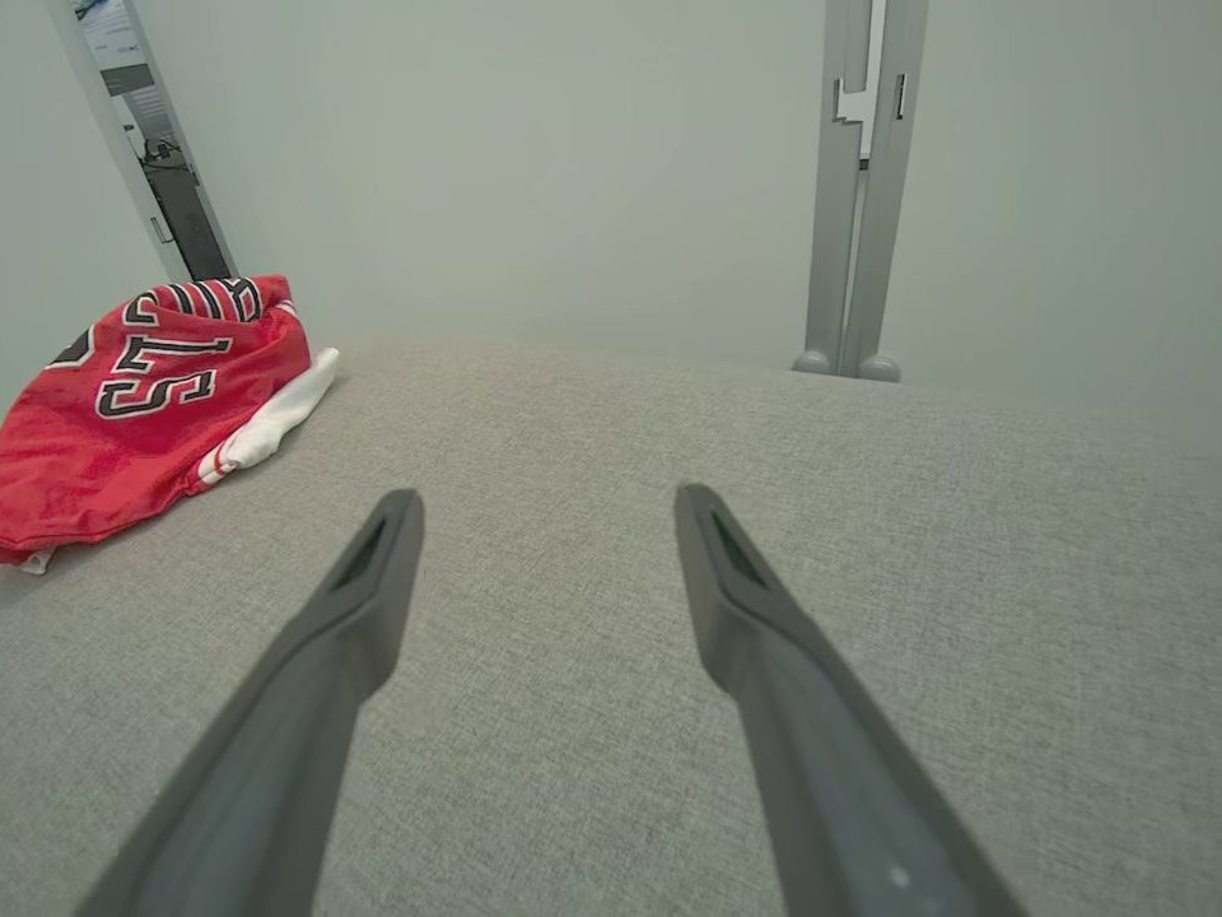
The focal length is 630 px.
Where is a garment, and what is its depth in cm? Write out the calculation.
Position in the image: (119, 408)
Opposite edges: (78, 339), (166, 509)
Size in the image = sqrt((166 - 78)**2 + (509 - 339)**2) = 191 px
Real size ~ 11.4 cm
Depth = focal length * real size / size in the image = 630 * 11.4 / 191 = 37.6 cm
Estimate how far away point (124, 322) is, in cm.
36.7
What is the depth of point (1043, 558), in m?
0.227
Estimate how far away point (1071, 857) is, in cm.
14.9
